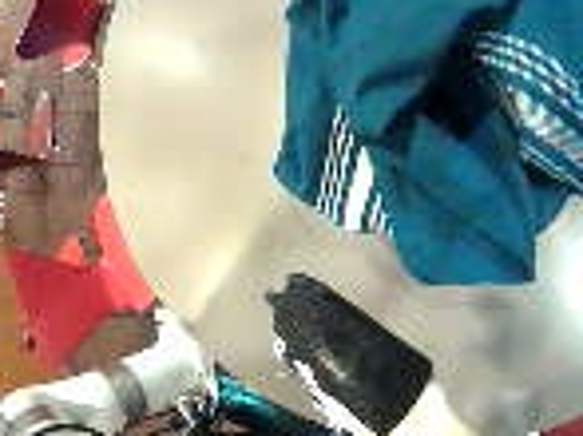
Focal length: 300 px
what depth is pixel 208,180 at
Use inches. Reply in plain English.
Answer: The camera is separated from pixel 208,180 by 13.7 inches.
Can you tell how far pixel 77,323 is from the camera? Use inches. Reply in plain English.
Answer: The z-distance from the camera to pixel 77,323 is 35.0 inches.
So is pixel 196,81 further from the camera than 32 inches, would you say?
Answer: no
Report the depth value at pixel 525,109. Use inches. Reply in plain English.
Answer: From the lens, pixel 525,109 is about 5.2 inches away.
How far off is pixel 414,85 from whoever took this picture? Use inches. Reply in plain English.
Answer: From where the picture was taken, pixel 414,85 is about 5.5 inches away.
Pixel 406,227 is it farther from camera than pixel 116,21?
Answer: no
How long would a straight line from pixel 77,323 to pixel 196,81 be? Use inches. Reply in plain English.
Answer: The distance from pixel 77,323 to pixel 196,81 is 39.6 inches.
